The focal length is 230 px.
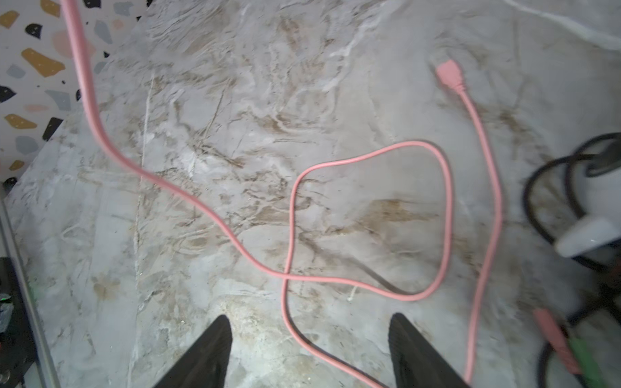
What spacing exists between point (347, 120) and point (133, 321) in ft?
1.07

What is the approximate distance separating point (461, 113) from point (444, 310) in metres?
0.16

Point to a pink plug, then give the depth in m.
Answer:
(448,73), 0.222 m

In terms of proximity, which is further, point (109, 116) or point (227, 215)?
point (109, 116)

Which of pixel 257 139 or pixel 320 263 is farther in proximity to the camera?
pixel 257 139

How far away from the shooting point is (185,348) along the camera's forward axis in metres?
0.23

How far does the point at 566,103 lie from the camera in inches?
7.38

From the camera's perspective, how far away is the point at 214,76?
1.117 ft

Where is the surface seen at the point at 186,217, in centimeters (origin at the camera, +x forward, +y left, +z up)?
(28.2, 15.4, -2.8)

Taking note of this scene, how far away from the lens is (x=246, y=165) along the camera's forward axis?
0.27 m

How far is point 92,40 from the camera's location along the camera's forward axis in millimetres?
484

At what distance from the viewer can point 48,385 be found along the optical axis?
27.8cm

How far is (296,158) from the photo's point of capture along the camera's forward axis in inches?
10.02

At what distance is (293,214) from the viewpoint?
237 millimetres

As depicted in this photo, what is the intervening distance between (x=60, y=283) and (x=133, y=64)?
1.176ft

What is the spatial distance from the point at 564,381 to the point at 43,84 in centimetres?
83.5

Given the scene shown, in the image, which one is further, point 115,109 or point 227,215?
point 115,109

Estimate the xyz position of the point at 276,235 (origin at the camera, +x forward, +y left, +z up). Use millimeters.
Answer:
(236, 35, -40)
